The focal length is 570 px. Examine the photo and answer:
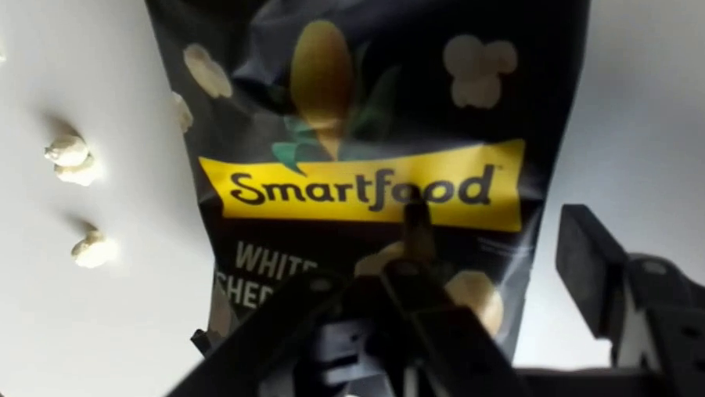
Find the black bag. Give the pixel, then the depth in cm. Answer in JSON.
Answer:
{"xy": [353, 78], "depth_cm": 14.1}

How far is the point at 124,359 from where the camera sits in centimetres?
35.3

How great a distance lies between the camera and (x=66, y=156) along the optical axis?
0.261 meters

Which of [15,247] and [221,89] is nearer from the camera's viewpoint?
[221,89]

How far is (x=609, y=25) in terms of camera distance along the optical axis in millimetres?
143

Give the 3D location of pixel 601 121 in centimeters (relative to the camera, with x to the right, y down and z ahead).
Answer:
(6.9, -2.1, 15.5)

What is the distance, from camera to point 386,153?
0.149 metres

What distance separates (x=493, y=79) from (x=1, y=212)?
313mm

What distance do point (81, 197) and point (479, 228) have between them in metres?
0.219

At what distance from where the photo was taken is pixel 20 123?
0.290 m

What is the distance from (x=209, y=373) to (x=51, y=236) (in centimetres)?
27.2

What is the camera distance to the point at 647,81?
5.70 inches

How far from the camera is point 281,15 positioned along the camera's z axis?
13.6 centimetres

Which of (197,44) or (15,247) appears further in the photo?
(15,247)

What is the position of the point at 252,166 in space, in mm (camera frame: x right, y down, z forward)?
(-28, -9, 166)

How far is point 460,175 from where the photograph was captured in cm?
14.7

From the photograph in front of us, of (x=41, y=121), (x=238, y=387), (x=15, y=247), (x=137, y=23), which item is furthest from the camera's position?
(x=15, y=247)

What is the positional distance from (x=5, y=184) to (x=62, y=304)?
8.0 centimetres
